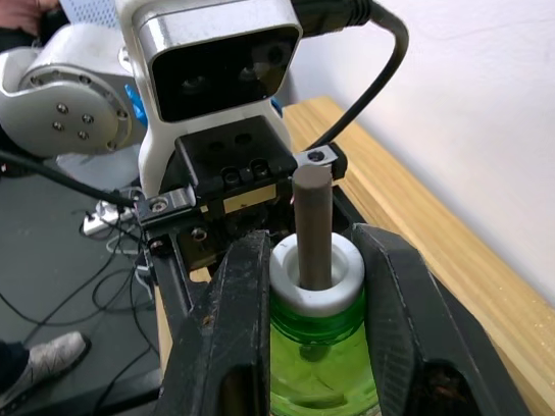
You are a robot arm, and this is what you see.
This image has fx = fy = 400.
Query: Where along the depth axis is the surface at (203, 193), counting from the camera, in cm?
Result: Close to 12.9 cm.
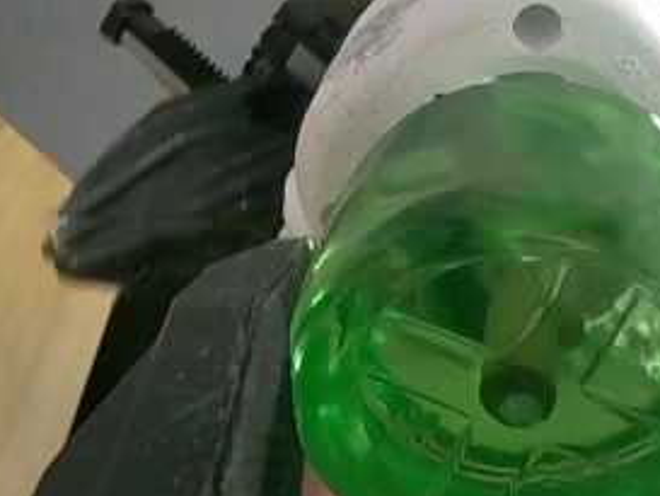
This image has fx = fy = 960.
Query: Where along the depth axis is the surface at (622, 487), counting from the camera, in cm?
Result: Close to 8.6 cm.
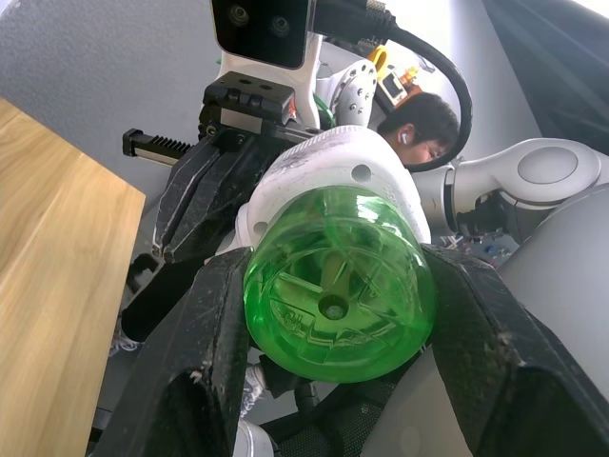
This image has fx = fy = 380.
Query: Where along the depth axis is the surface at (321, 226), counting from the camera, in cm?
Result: Close to 8.1 cm.
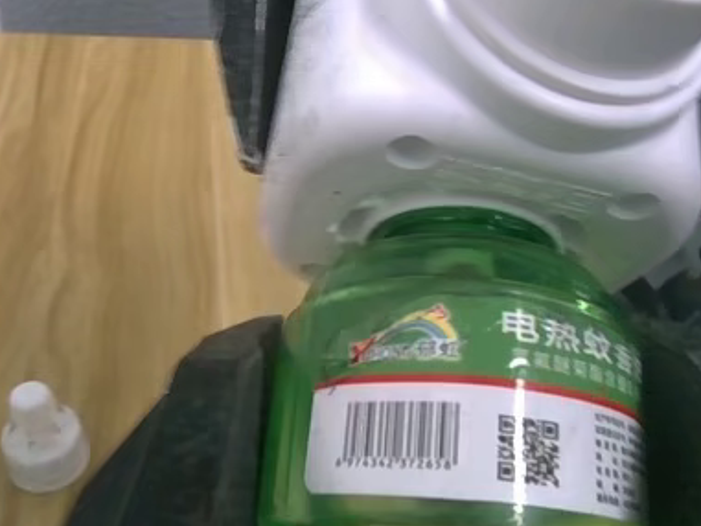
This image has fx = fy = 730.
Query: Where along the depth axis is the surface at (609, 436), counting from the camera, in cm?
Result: Close to 7.0 cm.
